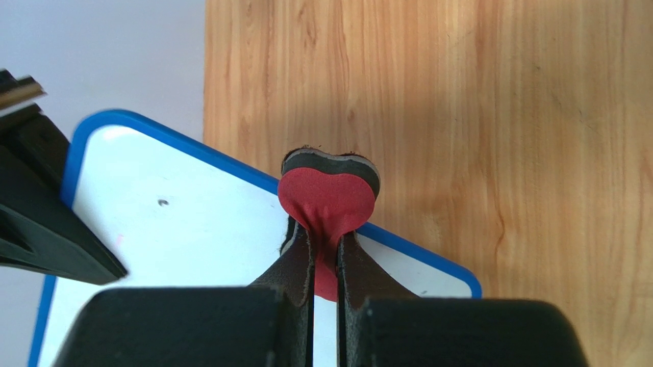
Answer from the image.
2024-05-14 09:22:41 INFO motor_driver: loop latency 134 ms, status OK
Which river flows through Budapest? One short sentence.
The Danube flows through Budapest.
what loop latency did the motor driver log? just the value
134 ms
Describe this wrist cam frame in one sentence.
A black gripper is closed on or just above a red and black object over a blue-rimmed whiteboard lying on a wooden surface.
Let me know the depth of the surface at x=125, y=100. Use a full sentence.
Looking through the camera, the surface at x=125, y=100 is about 47.4 cm away.
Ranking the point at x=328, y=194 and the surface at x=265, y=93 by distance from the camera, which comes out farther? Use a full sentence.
Out of the point at x=328, y=194 and the surface at x=265, y=93, the one further from the camera is the surface at x=265, y=93.
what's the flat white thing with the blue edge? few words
A small whiteboard or similar panel
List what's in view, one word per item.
gripper, whiteboard, wood
